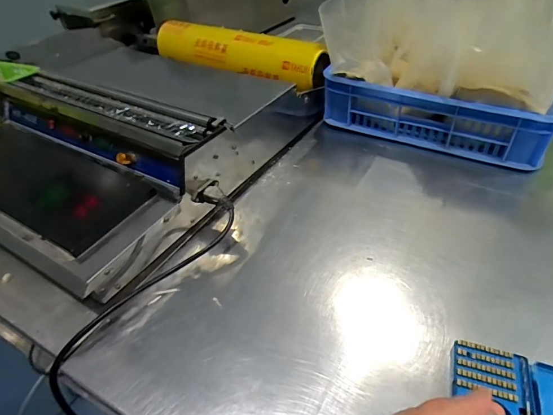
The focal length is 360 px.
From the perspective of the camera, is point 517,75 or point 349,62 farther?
point 349,62

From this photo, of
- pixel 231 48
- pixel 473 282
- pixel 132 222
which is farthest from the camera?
pixel 231 48

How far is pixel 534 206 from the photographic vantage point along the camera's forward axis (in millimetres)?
504

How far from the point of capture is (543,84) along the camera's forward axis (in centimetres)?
49.5

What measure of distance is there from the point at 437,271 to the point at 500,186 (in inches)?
8.60

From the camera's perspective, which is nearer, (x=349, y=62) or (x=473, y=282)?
(x=473, y=282)

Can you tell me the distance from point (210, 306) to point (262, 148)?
1.048ft

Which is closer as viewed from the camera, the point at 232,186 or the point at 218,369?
the point at 218,369

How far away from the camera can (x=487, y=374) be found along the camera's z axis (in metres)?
0.326

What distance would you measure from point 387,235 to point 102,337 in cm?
37.2

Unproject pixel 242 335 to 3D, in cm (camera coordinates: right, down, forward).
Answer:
(-3.6, 14.2, 40.6)

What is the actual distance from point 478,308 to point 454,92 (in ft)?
1.109

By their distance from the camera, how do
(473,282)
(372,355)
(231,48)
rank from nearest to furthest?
(372,355) < (473,282) < (231,48)

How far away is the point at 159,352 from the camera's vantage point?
1.328 ft

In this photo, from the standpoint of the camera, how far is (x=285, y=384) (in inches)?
14.32

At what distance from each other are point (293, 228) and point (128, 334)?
242mm

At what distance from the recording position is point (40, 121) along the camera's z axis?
0.655 m

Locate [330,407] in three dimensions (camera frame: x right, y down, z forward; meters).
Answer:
(0.053, 0.191, 0.342)

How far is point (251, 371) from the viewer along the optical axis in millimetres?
376

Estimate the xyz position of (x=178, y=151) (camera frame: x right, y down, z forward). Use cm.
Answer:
(-12.4, -7.1, 47.4)

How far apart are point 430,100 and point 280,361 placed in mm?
463

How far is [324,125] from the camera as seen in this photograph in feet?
2.330

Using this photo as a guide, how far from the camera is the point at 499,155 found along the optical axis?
1.880 ft
